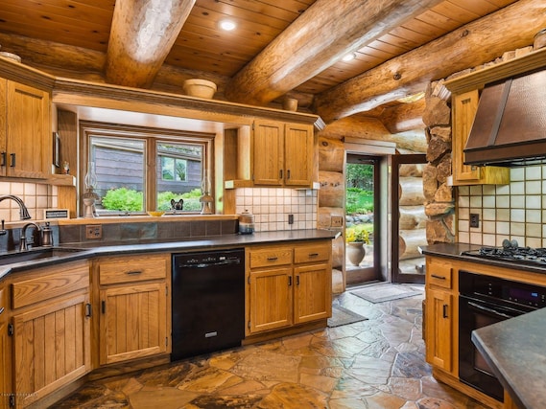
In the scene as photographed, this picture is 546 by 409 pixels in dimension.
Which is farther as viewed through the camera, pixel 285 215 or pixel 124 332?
pixel 285 215

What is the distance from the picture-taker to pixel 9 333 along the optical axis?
1866 mm

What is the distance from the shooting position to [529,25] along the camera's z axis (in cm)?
228

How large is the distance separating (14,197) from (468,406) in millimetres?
3159

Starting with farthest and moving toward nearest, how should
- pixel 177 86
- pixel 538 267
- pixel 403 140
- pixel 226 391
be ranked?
pixel 403 140 → pixel 177 86 → pixel 226 391 → pixel 538 267

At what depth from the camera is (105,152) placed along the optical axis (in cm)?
327

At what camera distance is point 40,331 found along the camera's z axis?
2048 mm

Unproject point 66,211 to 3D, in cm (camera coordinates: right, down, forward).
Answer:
(-171, 6, 282)

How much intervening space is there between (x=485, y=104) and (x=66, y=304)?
3150 mm

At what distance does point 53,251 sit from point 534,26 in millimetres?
3844

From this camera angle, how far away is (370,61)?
3.37 m

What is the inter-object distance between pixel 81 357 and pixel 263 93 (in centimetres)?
271

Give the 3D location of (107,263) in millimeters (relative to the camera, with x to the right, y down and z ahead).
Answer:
(-1194, 432, 2449)

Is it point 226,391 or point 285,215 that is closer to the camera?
point 226,391

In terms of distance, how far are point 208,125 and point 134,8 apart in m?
1.47

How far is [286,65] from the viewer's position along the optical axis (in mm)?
2804

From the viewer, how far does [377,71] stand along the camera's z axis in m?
3.46

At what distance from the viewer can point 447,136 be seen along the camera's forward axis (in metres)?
2.87

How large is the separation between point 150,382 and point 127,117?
222 centimetres

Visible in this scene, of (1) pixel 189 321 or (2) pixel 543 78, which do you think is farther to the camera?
(1) pixel 189 321

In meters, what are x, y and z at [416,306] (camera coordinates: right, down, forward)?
(1.76, 1.25, 3.98)

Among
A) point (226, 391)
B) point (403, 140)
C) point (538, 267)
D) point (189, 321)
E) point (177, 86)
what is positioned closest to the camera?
point (538, 267)

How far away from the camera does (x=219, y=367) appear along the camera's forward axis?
2629 millimetres
